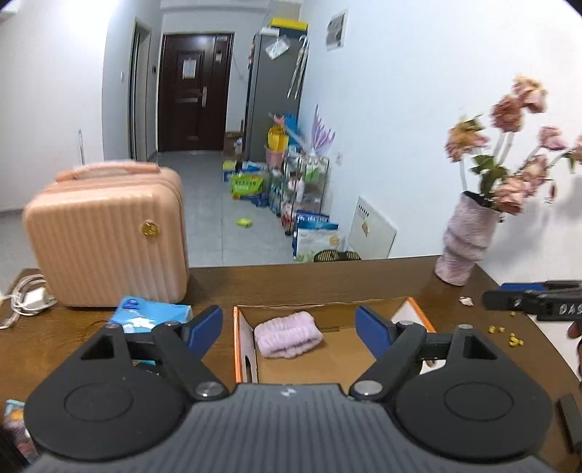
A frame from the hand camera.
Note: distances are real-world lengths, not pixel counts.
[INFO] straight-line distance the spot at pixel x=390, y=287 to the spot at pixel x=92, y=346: 0.6 m
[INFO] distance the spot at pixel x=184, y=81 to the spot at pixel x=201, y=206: 2.6 m
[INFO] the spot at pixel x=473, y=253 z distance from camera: 0.6 m
